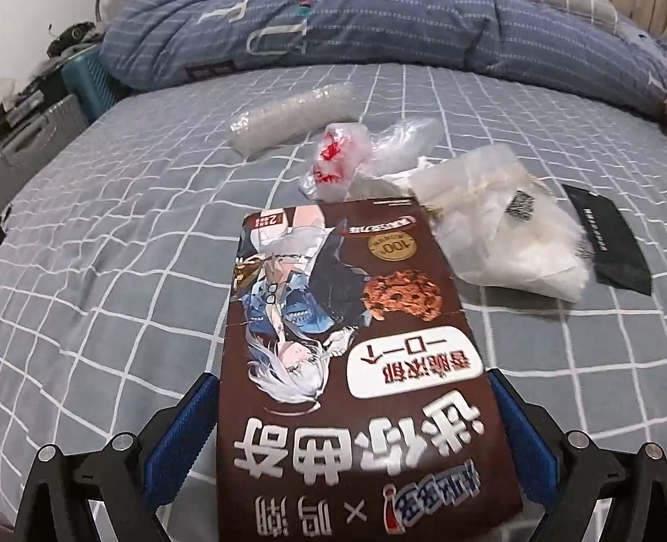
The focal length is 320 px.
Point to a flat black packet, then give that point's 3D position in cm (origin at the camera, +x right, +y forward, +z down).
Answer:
(608, 242), at (20.5, 16.9, -2.6)

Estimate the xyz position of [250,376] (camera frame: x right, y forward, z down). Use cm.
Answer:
(-2.7, 9.6, 3.4)

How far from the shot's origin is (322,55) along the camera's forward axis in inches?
22.42

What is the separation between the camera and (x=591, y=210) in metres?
0.194

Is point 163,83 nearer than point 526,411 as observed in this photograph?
No

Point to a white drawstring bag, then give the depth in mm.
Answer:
(510, 242), 145 mm

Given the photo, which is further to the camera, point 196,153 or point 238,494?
point 196,153

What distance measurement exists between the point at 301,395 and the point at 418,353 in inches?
1.53

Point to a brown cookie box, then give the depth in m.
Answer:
[351, 365], 0.095 m

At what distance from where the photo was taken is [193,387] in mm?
95

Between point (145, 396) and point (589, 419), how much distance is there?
22.7 centimetres

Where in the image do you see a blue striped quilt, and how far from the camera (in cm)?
(351,26), 49.8 cm

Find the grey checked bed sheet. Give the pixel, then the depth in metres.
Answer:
(95, 272), 0.204 metres

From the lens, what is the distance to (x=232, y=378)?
0.096 m

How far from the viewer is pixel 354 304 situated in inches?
4.36

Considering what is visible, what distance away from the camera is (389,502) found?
65 millimetres

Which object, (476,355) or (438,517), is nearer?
(438,517)

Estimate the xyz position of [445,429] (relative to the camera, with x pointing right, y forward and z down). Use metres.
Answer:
(0.031, 0.077, 0.045)

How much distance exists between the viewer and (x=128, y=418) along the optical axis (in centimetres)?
12.7

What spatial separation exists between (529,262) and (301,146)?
23.7 centimetres

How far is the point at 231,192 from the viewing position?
0.247 metres

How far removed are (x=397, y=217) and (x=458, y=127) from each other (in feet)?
0.822
